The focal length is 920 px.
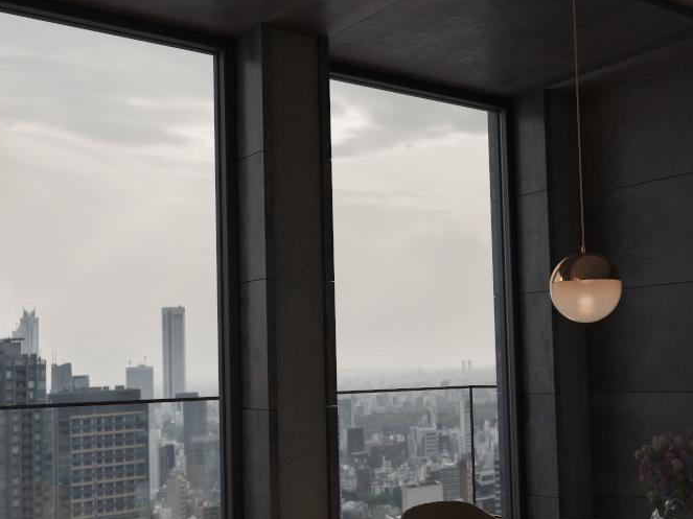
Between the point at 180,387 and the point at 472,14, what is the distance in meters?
2.20

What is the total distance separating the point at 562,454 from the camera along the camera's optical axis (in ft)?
17.4

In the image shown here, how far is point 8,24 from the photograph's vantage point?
4.02 meters

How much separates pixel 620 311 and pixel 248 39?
2.61 metres

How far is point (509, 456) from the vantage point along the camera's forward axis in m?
5.43

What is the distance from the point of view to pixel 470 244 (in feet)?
17.8

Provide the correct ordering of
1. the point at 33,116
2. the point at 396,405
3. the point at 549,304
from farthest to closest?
1. the point at 549,304
2. the point at 396,405
3. the point at 33,116

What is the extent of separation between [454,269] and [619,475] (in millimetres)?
1545

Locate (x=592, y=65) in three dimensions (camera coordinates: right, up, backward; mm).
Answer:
(1348, 1064, -5085)

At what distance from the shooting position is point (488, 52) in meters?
4.86

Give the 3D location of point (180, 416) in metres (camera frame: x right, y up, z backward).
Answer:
(-0.77, -0.72, -4.25)

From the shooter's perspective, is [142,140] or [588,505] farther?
[588,505]

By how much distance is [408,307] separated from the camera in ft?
16.7

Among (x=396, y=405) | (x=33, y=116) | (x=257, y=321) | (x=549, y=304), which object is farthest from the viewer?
(x=549, y=304)

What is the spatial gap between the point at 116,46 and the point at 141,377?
59.2 inches

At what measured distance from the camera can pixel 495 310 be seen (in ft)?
18.0

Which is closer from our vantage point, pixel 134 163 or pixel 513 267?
pixel 134 163

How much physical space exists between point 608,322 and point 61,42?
3.34 m

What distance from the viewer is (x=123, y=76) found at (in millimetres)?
4295

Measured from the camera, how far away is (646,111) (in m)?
5.28

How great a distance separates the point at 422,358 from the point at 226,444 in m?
1.29

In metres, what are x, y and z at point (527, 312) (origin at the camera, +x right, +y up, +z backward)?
(1.09, -0.32, -5.49)
